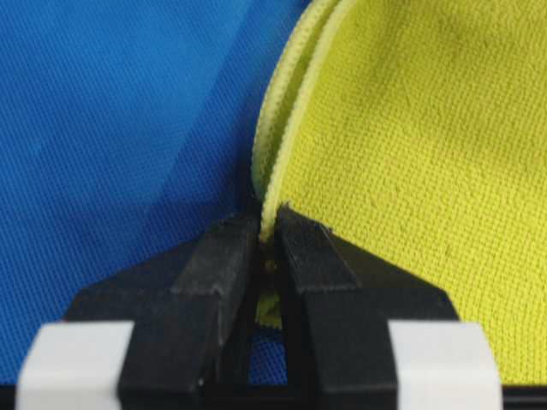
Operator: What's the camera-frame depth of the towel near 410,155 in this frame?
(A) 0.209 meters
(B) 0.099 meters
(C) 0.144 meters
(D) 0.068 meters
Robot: (C)
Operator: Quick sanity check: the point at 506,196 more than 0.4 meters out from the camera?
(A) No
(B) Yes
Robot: (A)
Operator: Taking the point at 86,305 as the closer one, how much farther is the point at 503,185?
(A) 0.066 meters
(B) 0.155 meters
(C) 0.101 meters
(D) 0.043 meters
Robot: (A)
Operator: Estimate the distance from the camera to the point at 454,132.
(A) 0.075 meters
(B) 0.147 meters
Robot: (B)
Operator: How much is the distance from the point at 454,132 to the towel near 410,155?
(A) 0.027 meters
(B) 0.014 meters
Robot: (B)
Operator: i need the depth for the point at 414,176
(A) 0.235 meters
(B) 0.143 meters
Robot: (B)
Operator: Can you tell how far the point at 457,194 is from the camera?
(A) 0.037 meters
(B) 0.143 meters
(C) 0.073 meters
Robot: (B)
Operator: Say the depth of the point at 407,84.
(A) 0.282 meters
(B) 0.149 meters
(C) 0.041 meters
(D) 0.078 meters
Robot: (B)
